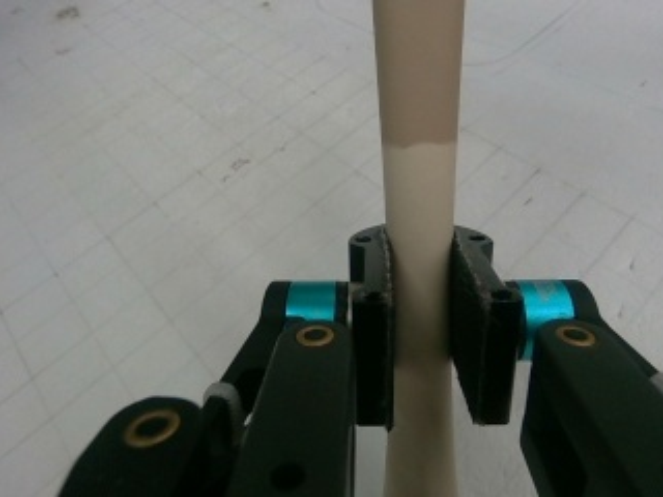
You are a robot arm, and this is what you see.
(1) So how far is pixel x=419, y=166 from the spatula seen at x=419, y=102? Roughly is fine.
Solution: 1 centimetre
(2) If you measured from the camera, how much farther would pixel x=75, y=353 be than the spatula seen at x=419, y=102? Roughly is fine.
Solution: 10 centimetres
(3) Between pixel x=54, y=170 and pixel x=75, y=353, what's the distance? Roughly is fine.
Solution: 11 centimetres
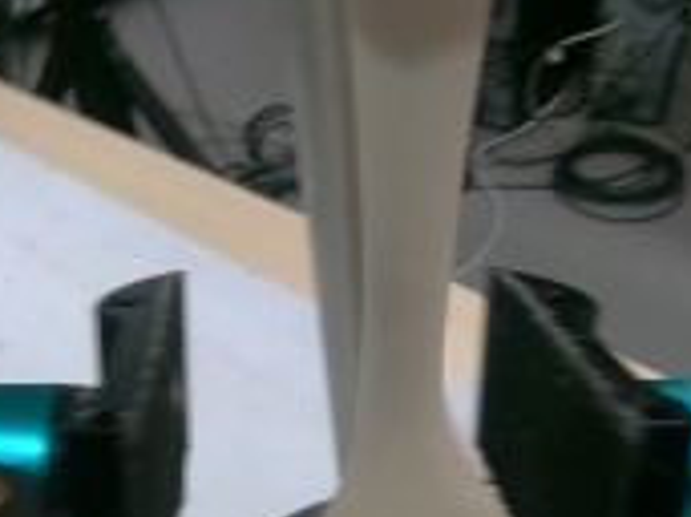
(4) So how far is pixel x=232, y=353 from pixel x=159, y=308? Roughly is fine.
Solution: 35 centimetres
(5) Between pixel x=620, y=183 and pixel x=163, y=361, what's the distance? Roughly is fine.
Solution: 160 centimetres
